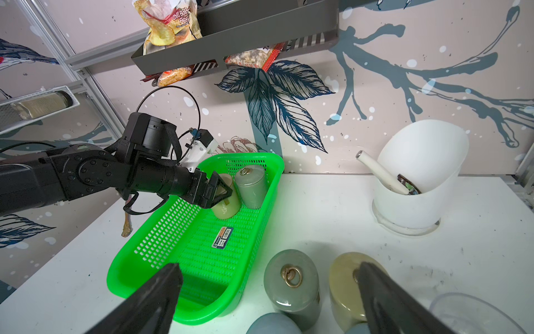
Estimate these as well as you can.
the small sticker located at (219, 244) offset from gripper (L/R):
left 11.4 cm
the grey-green canister located at (290, 277) distance from fingertips:
19.2 cm
left or right from the gripper to the green basket located at (175, 237):
left
the green basket located at (175, 237) ahead of fingertips along the tool axis:
26.7 cm
